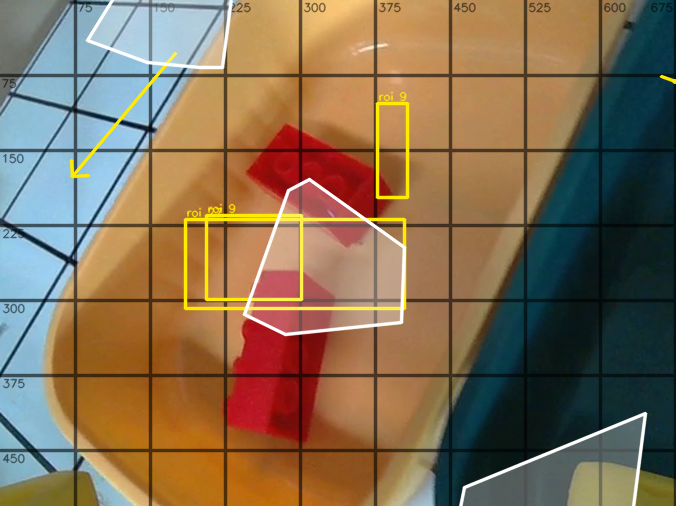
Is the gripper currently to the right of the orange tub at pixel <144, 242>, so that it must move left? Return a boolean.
true

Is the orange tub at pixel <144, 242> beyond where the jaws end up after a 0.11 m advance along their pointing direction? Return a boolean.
true

